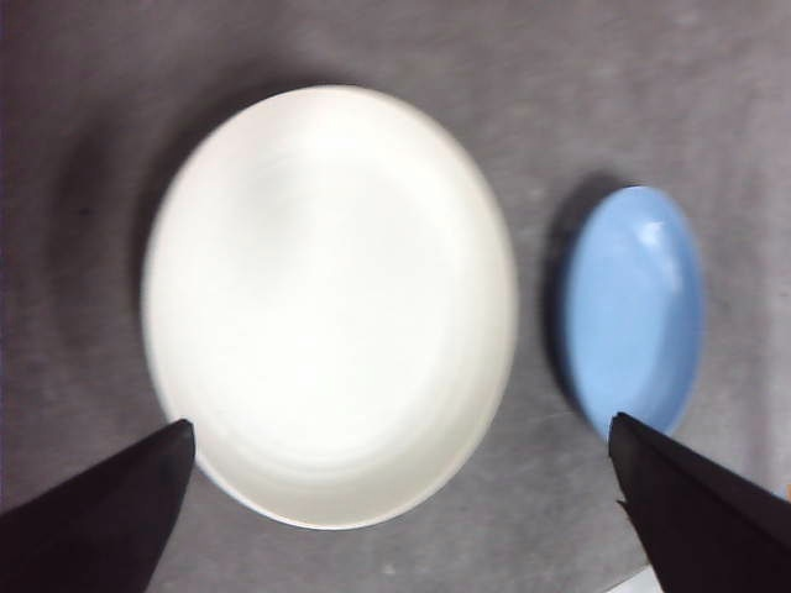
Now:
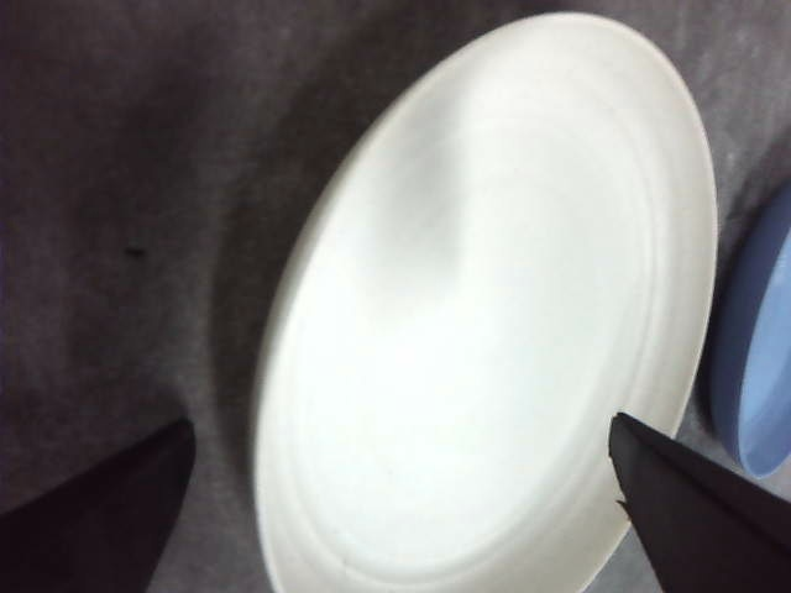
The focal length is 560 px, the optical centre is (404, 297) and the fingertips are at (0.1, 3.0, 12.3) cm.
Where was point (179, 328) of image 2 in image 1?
[109, 255]
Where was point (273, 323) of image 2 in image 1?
[149, 243]
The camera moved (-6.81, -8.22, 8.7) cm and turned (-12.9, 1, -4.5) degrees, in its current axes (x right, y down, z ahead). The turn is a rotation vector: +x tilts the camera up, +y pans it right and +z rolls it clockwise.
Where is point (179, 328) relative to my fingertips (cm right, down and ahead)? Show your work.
In image 1: (109, 255)
Lens distortion: small
Without the rotation = (109, 255) rotated by (12.9, -1, 4.5) degrees = (91, 97)
Shift in y = 97 − 328 = -231 px
Pixels from centre = 97 − 297 = -200 px
Depth = (focal length × move down − pixels from centre × move ahead) ÷ shift = (560 × (-8.22) − (-200) × 8.7) ÷ (-231) = (-4603.2 − (-1740)) ÷ (-231) = -2863.2 ÷ (-231) = 12.4 cm
Right of the camera = (x − centre x) × depth ÷ focal length = (179 − 404) × 12.4 ÷ 560 = -5.0 cm
Down from the camera = (y − centre y) × depth ÷ focal length = (328 − 297) × 12.4 ÷ 560 = 0.7 cm
Offset = (right, down, depth) − fingertips = (-5.0, 0.7, 12.4) − (0.1, 3.0, 12.3) = (-5.1, -2.3, 0.1) cm
Between the fingers? no
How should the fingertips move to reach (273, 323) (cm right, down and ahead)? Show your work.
In image 1: (149, 243)
Lens distortion: small
Without the rotation = (149, 243) rotated by (12.9, -1, 4.5) degrees = (133, 88)
Shift in y = 88 − 323 = -235 px
Pixels from centre = 88 − 297 = -209 px
Depth = (focal length × move down − pixels from centre × move ahead) ÷ shift = (560 × (-8.22) − (-209) × 8.7) ÷ (-235) = (-4603.2 − (-1818.3)) ÷ (-235) = -2784.9 ÷ (-235) = 11.9 cm
Right of the camera = (x − centre x) × depth ÷ focal length = (273 − 404) × 11.9 ÷ 560 = -2.8 cm
Down from the camera = (y − centre y) × depth ÷ focal length = (323 − 297) × 11.9 ÷ 560 = 0.6 cm
Offset = (right, down, depth) − fingertips = (-2.8, 0.6, 11.9) − (0.1, 3.0, 12.3) = (-2.9, -2.4, -0.4) cm
Between the fingers? no
